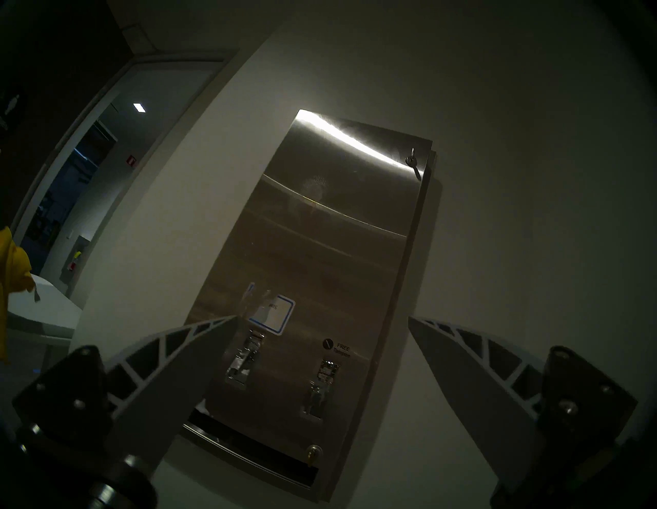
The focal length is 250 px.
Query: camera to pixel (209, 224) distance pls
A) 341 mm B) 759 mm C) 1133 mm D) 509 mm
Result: D
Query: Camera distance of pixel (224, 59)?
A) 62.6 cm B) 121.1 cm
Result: B
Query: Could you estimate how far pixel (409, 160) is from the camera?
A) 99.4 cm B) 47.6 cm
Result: B
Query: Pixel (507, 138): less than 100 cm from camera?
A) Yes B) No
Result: A
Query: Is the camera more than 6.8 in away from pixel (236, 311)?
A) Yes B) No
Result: A
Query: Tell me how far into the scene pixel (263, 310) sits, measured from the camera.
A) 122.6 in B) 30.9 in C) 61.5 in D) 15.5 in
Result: D
